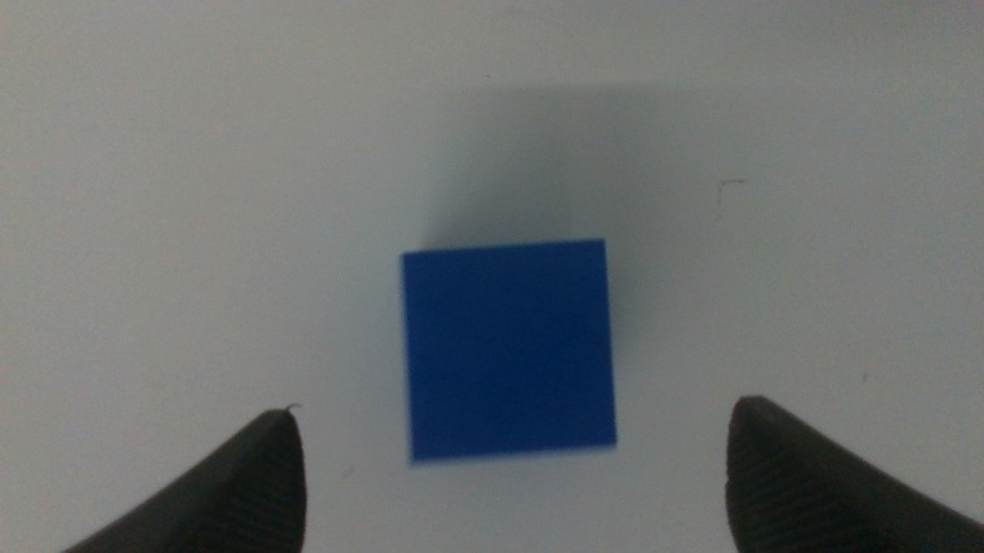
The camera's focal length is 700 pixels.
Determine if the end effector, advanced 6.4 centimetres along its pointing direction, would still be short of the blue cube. No.
